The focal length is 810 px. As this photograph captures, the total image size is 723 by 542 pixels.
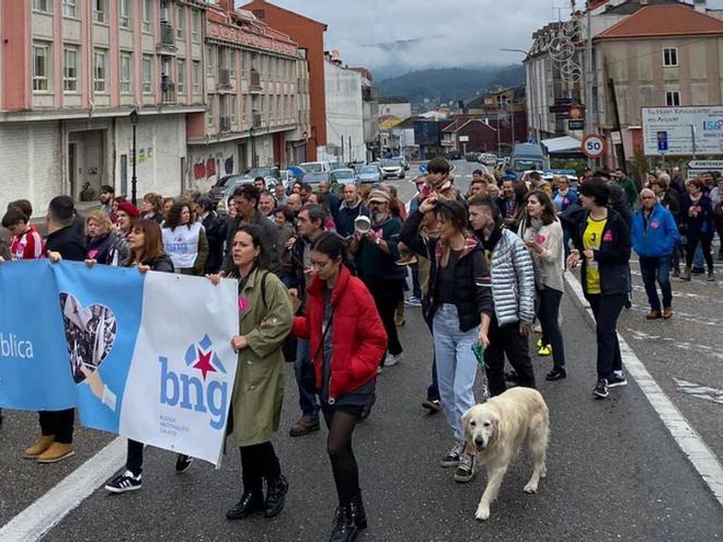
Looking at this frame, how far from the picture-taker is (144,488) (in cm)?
560

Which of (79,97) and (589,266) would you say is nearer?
(589,266)

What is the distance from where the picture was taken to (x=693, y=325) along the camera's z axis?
36.6 ft

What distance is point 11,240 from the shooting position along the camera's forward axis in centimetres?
733

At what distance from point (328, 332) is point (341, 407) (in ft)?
1.50

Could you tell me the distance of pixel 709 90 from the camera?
6417cm

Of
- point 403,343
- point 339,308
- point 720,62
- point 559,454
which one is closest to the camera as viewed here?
point 339,308

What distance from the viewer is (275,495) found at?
514 centimetres

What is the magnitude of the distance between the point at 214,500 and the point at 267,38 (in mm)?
69181

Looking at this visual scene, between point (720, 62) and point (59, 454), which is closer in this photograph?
point (59, 454)

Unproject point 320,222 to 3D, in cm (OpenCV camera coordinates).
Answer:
(-34, -41, 681)

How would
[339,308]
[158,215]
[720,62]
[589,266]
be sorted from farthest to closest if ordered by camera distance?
[720,62] → [158,215] → [589,266] → [339,308]

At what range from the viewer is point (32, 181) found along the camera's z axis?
120 ft

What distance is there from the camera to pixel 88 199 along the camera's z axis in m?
41.3

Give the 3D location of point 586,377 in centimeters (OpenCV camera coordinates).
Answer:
(236, 111, 840)

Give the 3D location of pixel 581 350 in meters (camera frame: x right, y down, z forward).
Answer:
(2.66, 0.97, 9.70)

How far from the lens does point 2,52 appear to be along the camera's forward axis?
34.4m

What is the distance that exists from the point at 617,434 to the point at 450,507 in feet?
6.70

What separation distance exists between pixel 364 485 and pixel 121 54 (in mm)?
42969

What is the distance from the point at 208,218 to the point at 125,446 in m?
5.27

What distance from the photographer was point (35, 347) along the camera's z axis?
6222 mm

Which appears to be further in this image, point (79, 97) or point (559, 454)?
point (79, 97)

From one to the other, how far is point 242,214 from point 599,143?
20.5 meters
